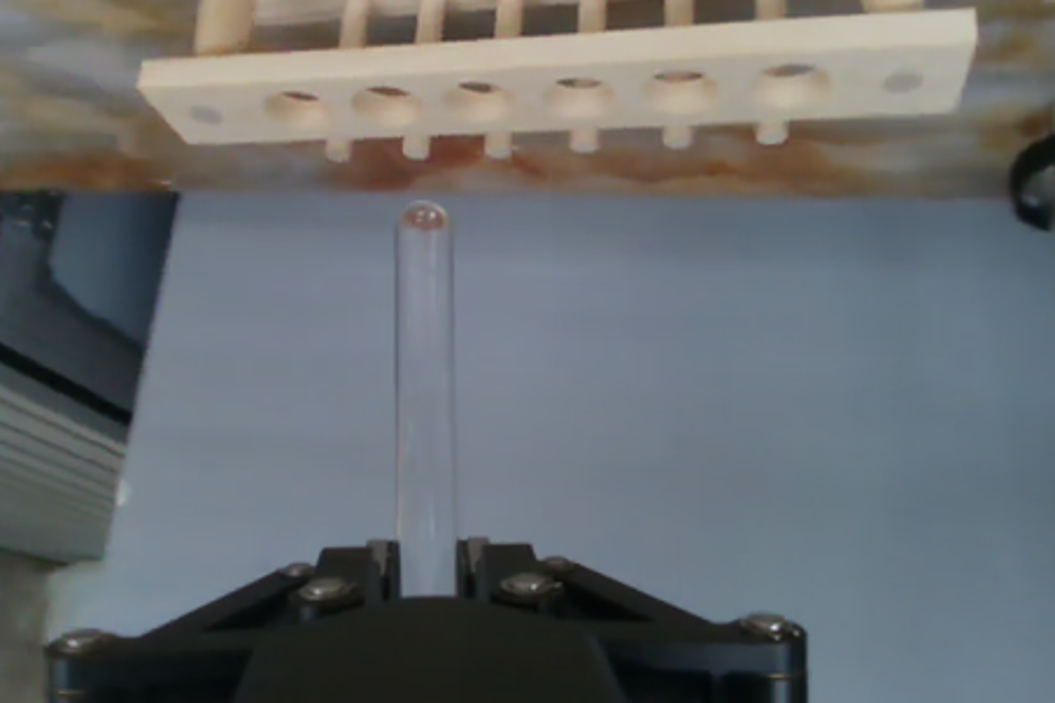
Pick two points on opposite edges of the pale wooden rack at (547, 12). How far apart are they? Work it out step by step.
Real size ≈ 22.7 cm
Edge pixels: (199, 12), (972, 12)
Apparent size = 972 - 199 = 773 px
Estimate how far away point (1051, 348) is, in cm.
62.7
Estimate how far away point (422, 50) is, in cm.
30.6
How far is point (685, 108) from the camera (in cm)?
30.6
